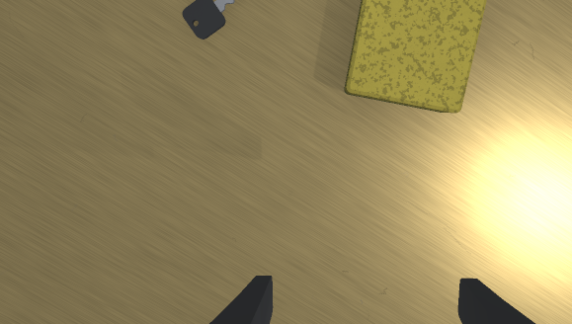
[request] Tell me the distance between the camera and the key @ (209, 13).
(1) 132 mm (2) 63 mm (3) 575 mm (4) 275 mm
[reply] (4)
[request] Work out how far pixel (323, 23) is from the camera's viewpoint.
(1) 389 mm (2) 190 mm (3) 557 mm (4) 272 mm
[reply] (4)
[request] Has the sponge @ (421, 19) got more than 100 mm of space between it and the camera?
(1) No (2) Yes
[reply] (2)
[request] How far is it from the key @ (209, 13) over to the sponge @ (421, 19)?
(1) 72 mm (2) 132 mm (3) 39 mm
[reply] (2)
